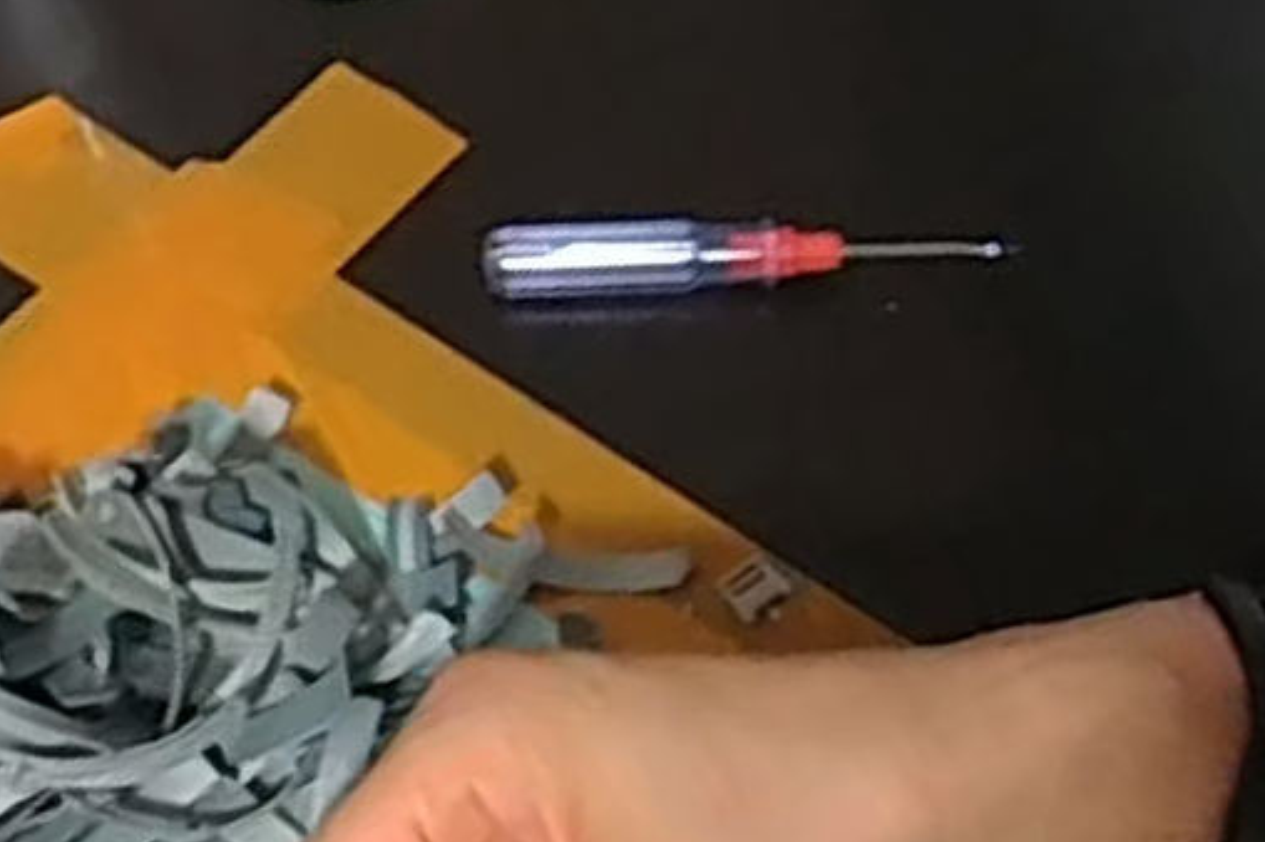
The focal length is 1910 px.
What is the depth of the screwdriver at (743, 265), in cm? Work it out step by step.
Edge pixels: (481, 265), (1014, 252)
Actual span across the view ≈ 12.4 cm
Apparent span = sqrt((1014 - 481)^2 + (265 - 252)^2) = 533 px
Depth = focal length * actual span / apparent span = 1910 * 12.4 / 533 = 44.4 cm
